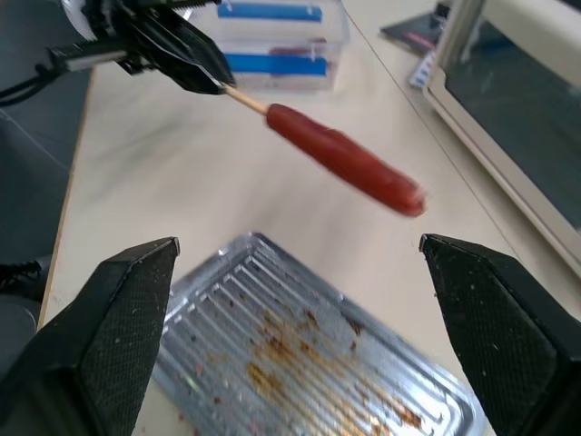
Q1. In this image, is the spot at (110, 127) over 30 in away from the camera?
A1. Nope

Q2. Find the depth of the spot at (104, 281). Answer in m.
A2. Approximately 0.069 m

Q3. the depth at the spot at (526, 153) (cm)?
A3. Approximately 30.6 cm

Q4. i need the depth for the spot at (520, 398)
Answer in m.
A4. Approximately 0.062 m

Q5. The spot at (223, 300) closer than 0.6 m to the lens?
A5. Yep

